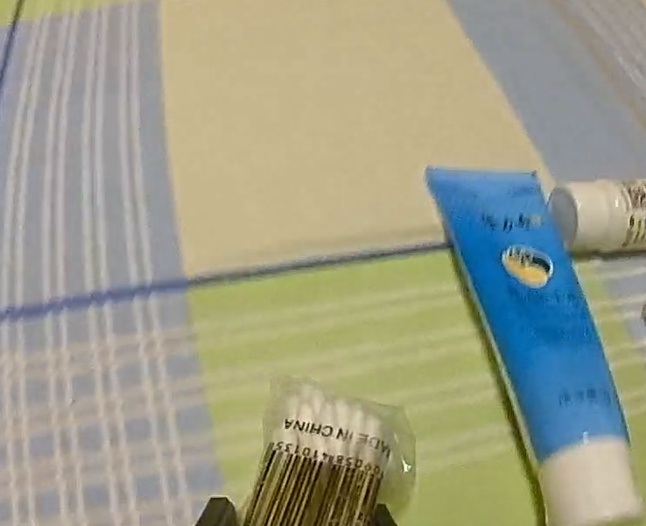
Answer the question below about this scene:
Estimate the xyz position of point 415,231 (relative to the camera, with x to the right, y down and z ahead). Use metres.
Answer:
(0.032, -0.011, 0.223)

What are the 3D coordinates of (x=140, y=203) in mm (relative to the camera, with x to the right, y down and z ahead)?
(-62, -21, 219)

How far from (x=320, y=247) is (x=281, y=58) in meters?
0.103

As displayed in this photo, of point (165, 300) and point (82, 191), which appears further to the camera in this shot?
point (82, 191)

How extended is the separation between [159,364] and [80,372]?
24mm

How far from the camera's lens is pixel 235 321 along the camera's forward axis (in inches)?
7.71

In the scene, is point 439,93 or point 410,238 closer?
point 410,238

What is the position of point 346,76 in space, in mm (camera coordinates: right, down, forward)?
(10, -79, 268)

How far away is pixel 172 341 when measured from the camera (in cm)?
19.0

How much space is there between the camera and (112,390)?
0.585ft

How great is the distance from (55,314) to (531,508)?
0.154 metres

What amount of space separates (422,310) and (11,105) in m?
0.183

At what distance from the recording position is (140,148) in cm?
23.4

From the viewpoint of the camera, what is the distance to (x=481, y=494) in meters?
0.170

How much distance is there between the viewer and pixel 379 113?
0.843ft

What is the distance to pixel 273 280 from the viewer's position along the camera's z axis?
0.206 metres

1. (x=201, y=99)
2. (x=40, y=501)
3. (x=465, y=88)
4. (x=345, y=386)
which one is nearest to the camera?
(x=40, y=501)

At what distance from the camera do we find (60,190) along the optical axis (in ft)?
0.719

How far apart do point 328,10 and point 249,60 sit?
5.7 centimetres

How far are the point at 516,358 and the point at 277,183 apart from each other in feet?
0.337

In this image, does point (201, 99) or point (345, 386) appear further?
point (201, 99)

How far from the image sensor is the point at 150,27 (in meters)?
0.280

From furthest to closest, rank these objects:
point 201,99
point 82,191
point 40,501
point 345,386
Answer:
point 201,99 > point 82,191 > point 345,386 > point 40,501
